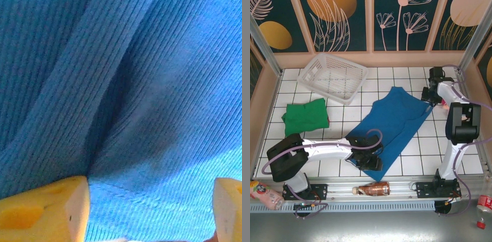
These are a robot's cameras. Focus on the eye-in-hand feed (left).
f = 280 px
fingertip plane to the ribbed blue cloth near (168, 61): 1.3 centimetres
